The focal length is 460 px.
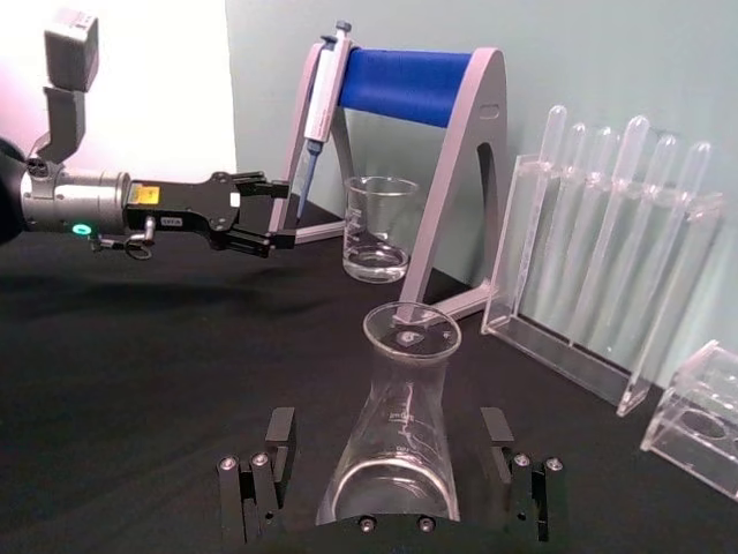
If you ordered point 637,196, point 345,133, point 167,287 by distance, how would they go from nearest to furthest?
point 637,196, point 167,287, point 345,133

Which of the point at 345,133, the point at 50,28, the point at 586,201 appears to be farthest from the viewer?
the point at 345,133

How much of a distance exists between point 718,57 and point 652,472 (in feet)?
1.02

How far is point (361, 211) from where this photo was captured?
54.3 cm

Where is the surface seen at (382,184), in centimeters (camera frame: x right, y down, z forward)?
(2.1, -12.3, 60.2)

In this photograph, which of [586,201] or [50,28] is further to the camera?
[586,201]

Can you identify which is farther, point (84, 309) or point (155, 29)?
point (155, 29)

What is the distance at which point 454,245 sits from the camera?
598mm

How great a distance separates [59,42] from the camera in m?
0.29

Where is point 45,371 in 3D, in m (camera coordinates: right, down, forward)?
(-0.274, 0.080, 0.385)

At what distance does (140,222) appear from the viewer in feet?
1.31

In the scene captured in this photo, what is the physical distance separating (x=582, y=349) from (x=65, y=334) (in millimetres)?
513

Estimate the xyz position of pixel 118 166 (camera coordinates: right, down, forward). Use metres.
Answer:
(-0.538, -0.240, 0.979)

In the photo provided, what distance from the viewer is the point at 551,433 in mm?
356

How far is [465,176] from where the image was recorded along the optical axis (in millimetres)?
552

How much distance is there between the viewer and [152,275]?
551 millimetres

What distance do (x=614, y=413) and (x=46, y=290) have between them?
0.59m

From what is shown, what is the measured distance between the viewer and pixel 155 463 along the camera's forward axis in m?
0.31

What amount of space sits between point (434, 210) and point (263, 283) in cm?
23.5

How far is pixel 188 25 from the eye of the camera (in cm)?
94.6

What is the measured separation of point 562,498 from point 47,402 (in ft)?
1.25

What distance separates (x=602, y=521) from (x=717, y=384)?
0.17 metres
